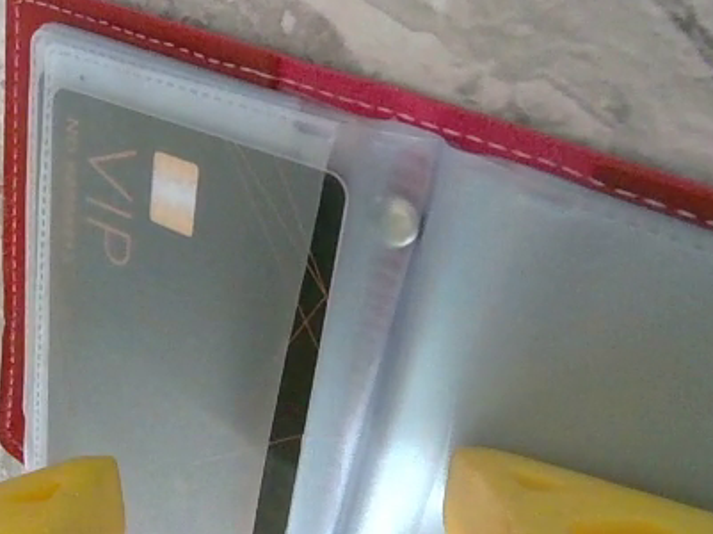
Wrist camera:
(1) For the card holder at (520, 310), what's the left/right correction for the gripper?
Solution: 2.8 centimeters right.
